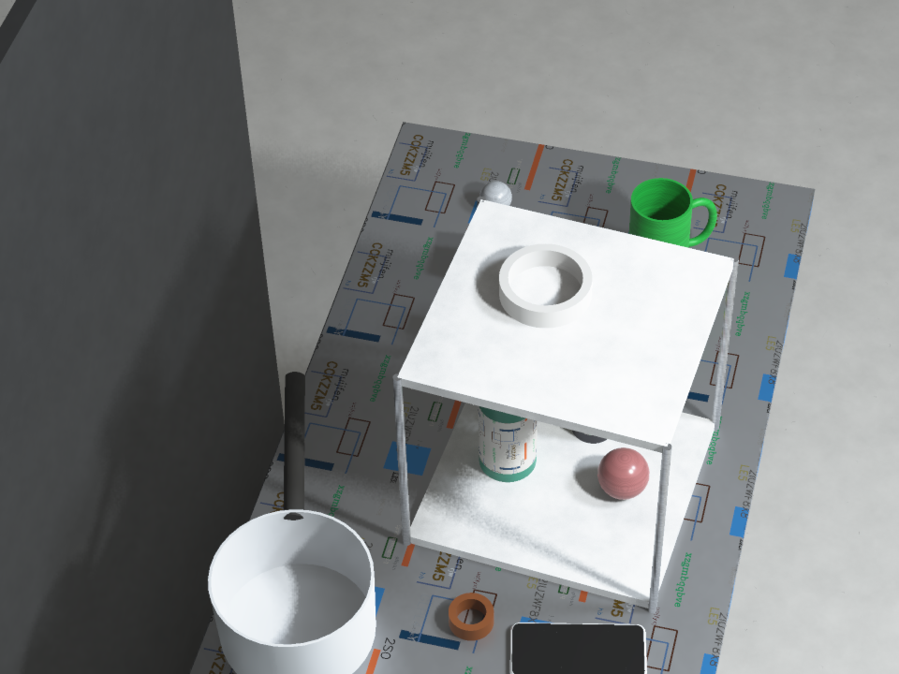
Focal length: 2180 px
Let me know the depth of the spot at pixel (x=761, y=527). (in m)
3.31 m
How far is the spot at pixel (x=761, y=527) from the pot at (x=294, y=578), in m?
1.16 m
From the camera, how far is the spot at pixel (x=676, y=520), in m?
2.37 m
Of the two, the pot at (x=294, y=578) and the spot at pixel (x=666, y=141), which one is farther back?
the spot at pixel (x=666, y=141)
